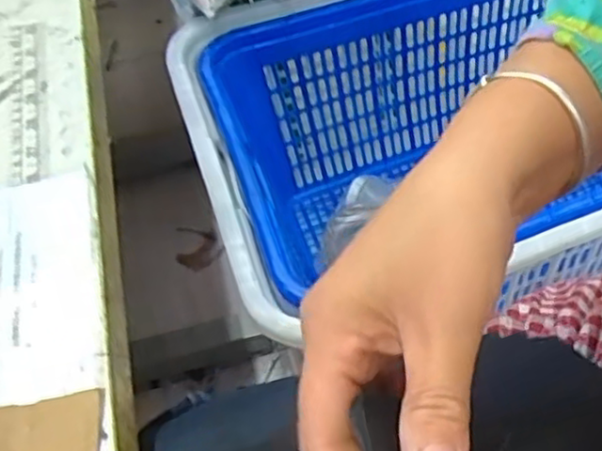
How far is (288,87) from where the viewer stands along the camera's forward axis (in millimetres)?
1174

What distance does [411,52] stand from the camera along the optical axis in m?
1.196

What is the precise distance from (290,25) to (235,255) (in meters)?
0.435

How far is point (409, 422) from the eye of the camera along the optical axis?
8.76 inches

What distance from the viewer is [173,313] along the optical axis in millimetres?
1264

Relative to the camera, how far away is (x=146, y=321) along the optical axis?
124.0 centimetres

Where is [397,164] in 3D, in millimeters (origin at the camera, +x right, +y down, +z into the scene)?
(195, -121, 1339)

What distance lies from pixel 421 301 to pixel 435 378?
2.6cm

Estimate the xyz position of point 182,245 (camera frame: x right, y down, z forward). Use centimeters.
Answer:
(-20.5, 3.5, 133.3)

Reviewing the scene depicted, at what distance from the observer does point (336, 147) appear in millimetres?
1303

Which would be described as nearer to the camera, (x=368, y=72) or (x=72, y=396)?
(x=72, y=396)

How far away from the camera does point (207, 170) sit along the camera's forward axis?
0.943 m

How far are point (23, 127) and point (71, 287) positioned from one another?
0.142 metres

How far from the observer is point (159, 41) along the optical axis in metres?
1.666

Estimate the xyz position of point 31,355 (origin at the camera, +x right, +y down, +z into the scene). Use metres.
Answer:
(-0.142, 0.071, 0.416)

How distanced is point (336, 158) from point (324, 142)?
1.89 inches

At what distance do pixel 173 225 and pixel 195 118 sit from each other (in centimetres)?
40.1

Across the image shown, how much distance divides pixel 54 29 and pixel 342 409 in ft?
1.448

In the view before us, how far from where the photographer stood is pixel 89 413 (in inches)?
15.35

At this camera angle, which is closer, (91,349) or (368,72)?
(91,349)
